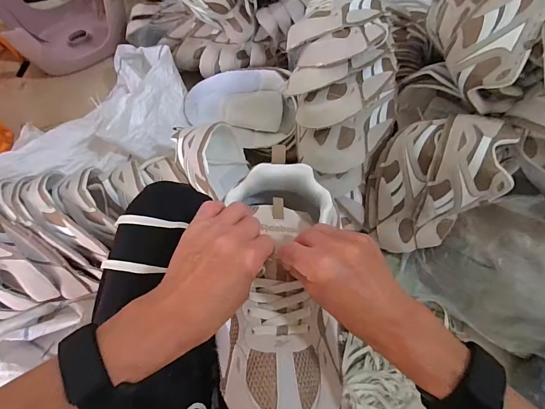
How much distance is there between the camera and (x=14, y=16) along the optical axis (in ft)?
2.661

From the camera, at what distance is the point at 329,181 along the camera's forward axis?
0.621 m

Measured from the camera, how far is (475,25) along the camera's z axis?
1.661 feet

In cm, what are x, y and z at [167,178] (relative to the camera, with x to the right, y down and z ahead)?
(-18.7, -4.6, 58.7)

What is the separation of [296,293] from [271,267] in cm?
3.4

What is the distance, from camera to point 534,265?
23.68 inches

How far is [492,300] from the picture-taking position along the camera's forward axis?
65.5cm

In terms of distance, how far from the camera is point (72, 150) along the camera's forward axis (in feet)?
2.202

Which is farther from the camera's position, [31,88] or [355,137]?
[31,88]

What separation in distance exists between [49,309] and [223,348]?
0.392m

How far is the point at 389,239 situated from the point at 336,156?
8.15 inches

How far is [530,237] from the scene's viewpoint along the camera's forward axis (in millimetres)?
605

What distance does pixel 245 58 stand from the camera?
0.785 meters

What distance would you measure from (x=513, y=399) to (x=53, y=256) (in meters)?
0.570

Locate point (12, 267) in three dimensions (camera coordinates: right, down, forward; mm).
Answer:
(-396, 96, 496)

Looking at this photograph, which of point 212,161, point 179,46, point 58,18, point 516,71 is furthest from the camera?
point 58,18

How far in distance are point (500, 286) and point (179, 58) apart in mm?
826

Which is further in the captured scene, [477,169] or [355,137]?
[355,137]

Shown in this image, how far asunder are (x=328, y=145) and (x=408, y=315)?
14.04 inches

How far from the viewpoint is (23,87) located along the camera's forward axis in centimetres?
83.9

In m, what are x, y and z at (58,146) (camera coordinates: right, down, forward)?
(-0.443, -0.120, 0.666)

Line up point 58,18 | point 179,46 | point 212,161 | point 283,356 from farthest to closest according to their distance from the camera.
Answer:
1. point 58,18
2. point 179,46
3. point 212,161
4. point 283,356

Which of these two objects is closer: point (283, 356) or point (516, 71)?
point (283, 356)
